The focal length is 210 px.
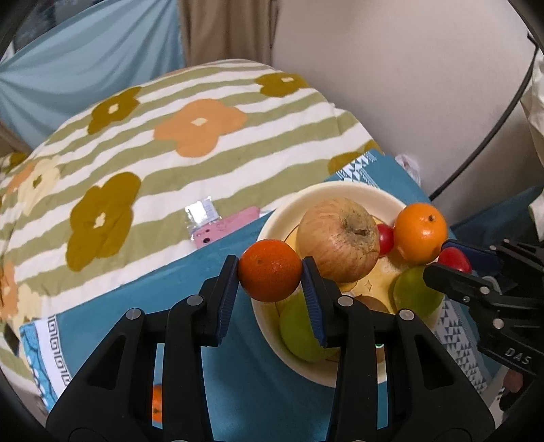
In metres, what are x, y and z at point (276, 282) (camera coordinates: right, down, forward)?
(0.003, 0.037, 0.101)

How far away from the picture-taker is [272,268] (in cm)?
10.2

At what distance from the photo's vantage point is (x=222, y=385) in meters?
0.13

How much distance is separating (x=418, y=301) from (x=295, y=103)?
68.0 centimetres

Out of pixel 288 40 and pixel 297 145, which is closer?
pixel 297 145

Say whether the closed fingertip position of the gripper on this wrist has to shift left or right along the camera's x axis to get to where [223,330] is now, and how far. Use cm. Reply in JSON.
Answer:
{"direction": "left", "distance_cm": 1.8}

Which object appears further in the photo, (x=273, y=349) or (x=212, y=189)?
(x=212, y=189)

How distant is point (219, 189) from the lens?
474mm

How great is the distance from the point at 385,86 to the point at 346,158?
409 mm

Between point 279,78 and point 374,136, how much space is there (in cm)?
47.1

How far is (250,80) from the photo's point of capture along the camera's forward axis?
0.76 meters

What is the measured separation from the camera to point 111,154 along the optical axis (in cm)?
49.6

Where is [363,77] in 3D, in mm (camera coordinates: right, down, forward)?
(376, -534, 669)

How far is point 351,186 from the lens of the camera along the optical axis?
0.694 ft

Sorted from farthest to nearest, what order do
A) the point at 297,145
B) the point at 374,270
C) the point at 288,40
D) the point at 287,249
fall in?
the point at 288,40
the point at 297,145
the point at 374,270
the point at 287,249

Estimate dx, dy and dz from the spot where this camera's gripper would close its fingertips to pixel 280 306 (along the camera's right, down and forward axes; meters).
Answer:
(0.008, 0.047, 0.030)

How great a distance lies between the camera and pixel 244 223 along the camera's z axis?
42.1 centimetres

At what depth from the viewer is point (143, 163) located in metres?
0.48

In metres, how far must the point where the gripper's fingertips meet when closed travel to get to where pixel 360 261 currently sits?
0.06

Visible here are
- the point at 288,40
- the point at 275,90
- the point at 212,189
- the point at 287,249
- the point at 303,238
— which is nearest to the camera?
the point at 287,249

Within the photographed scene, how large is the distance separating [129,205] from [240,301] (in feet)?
1.31

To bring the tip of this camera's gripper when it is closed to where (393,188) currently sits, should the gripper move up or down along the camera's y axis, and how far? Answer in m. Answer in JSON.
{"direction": "up", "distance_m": 0.062}

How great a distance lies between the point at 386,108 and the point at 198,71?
814 mm

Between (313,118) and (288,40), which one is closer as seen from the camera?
(313,118)

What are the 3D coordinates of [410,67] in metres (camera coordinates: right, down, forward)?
(0.482, -0.486, 0.476)

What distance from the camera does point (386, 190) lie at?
25.0 centimetres

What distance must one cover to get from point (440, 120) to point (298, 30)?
2.630ft
